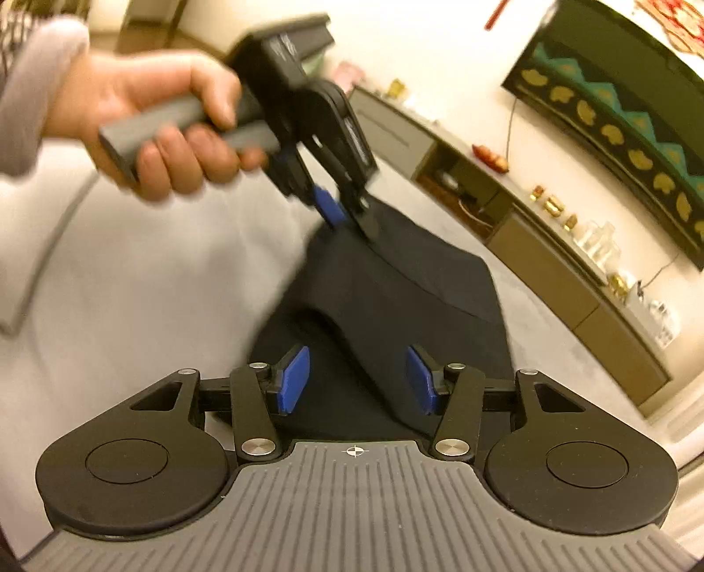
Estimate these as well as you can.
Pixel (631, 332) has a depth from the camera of 1.13 m.
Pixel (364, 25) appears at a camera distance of 1.89 m.
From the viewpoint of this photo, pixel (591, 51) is 1.04 m away.
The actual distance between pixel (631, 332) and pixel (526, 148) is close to 1.11 m.
